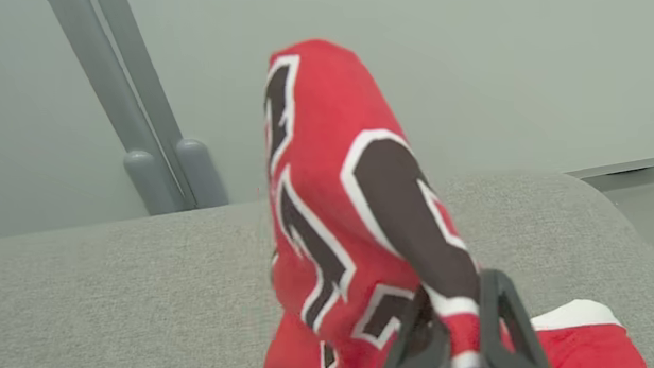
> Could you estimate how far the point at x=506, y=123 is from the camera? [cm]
Looks like 75.2 cm.
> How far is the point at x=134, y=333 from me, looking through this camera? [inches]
13.6 in, roughly.
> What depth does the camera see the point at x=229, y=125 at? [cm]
Maybe 71.3 cm.
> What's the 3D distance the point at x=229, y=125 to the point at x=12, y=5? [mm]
Just about 239 mm.
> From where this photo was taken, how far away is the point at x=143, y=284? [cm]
Close to 38.0 cm.
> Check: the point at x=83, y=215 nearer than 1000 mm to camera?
yes
